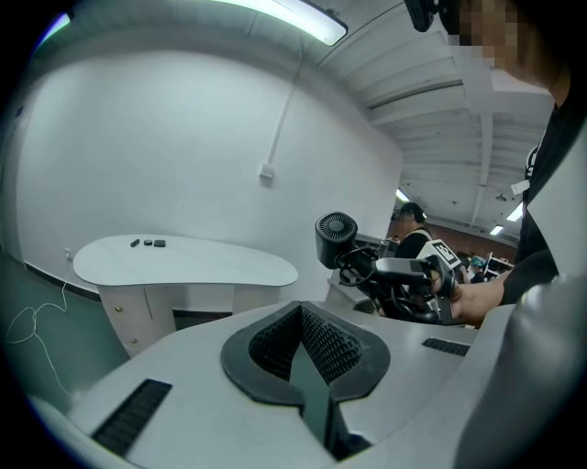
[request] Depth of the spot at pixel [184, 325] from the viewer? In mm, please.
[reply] Roughly 849 millimeters
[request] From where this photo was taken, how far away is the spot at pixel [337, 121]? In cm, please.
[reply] Roughly 111.8 centimeters
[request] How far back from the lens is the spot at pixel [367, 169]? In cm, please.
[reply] Roughly 143.2 centimeters
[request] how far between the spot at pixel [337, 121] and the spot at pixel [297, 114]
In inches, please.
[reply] Roughly 17.9 inches
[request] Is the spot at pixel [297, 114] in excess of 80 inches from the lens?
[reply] No
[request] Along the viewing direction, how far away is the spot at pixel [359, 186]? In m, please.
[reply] Roughly 1.439 meters
